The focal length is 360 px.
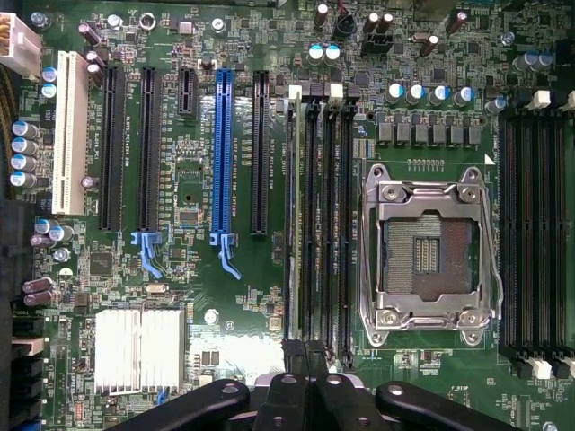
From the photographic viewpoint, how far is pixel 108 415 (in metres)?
0.19

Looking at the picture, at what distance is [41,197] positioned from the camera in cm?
19.2

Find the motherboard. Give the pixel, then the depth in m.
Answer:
[188, 287], 0.198 m

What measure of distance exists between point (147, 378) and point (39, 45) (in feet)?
0.64

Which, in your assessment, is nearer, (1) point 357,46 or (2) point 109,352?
(2) point 109,352

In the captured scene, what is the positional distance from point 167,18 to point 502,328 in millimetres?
264

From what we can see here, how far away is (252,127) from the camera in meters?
0.20

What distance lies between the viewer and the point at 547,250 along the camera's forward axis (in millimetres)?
206

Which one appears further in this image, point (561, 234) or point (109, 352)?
point (561, 234)

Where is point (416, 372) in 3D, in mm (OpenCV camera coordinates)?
(74, 87, 201)

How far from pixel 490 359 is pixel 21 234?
26.7cm

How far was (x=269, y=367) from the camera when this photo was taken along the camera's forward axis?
0.20 meters

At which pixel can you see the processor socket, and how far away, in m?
(428, 251), 0.202 m

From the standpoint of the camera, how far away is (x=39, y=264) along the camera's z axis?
194mm

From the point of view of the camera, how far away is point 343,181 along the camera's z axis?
0.20 metres

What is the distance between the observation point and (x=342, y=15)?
18.9 centimetres

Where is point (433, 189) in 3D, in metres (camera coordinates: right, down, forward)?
(0.084, -0.017, 0.201)

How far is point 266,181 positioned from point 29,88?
0.471 feet
